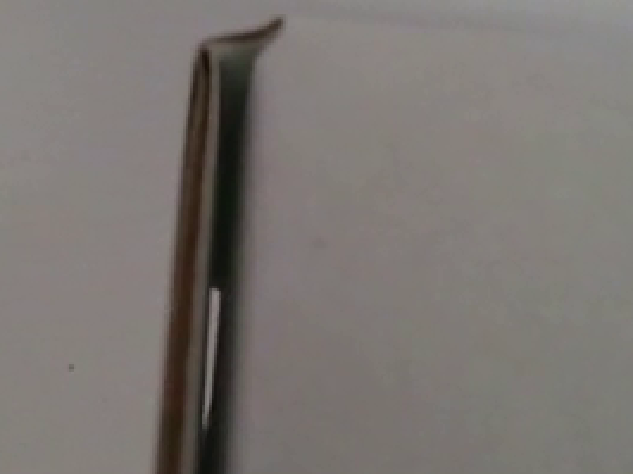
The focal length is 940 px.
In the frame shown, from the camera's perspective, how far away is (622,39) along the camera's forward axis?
361 mm

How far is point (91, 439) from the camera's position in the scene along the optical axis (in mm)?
216

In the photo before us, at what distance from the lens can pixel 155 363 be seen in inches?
9.05

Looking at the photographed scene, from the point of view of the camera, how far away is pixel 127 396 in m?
0.224

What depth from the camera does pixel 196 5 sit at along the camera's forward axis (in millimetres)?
274

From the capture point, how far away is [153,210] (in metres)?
0.245

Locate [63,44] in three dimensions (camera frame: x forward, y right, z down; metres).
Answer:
(0.248, -0.069, -0.053)

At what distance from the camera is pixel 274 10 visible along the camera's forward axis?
0.288 m

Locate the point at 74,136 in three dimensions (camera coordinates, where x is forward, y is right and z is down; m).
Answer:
(0.241, -0.064, -0.026)

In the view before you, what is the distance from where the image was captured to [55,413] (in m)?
0.214

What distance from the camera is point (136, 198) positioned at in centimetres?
24.3
